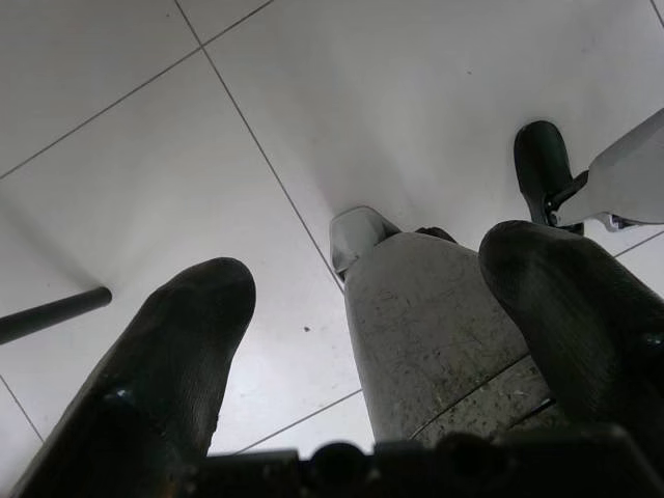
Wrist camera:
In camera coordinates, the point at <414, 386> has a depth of 0.114 metres.
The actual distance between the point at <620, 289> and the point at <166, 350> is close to 0.071 metres.
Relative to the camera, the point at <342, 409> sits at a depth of 0.636 metres.
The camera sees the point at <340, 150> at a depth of 0.584 metres.
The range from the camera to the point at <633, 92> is 0.597 metres.
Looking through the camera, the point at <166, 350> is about 0.064 metres away.
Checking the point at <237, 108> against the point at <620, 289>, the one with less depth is the point at <620, 289>.
